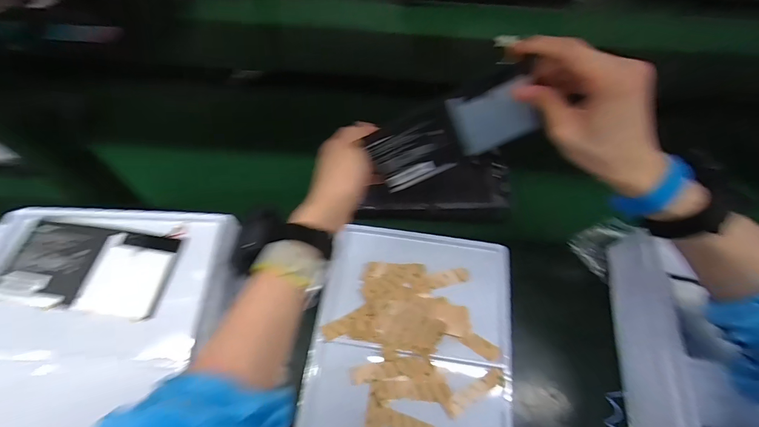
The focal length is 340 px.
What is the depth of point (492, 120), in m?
0.34
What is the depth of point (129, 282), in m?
0.36
